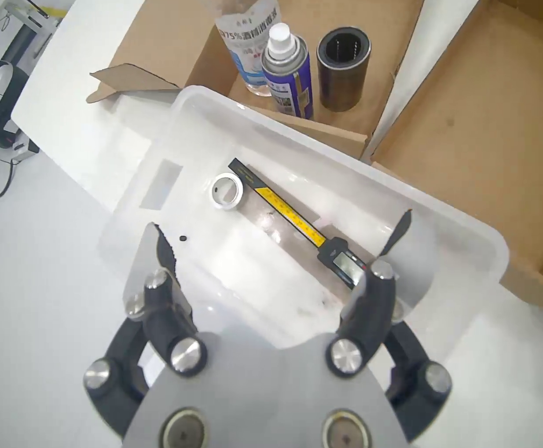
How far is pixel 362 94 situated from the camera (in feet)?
0.806

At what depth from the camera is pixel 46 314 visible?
0.362 m

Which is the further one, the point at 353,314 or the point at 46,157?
the point at 46,157

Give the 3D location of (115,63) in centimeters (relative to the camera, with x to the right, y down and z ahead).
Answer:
(-28.0, -28.6, 33.8)

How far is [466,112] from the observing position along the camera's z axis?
0.216 m

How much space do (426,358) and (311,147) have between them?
5.67 inches

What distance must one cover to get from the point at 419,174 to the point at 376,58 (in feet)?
0.510

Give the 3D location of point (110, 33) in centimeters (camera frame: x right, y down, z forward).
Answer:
(-33.1, -38.9, 37.4)

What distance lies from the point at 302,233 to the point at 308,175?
71 millimetres

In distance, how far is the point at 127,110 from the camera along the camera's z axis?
1.118 ft

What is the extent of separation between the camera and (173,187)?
0.811ft

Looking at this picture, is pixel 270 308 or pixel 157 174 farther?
pixel 270 308

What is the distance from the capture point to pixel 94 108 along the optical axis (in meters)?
0.364

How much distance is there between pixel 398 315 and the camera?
8.0 cm

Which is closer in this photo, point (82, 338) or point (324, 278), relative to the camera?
point (324, 278)

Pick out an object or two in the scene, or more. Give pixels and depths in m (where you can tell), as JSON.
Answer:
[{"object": "blue spray can", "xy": [286, 73], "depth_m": 0.175}, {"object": "clear plastic tray", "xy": [456, 218]}, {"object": "black cylinder", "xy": [344, 69], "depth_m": 0.185}, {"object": "silver ring", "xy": [227, 192]}]

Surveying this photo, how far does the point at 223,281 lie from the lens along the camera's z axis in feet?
0.907

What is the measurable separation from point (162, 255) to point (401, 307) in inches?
4.07
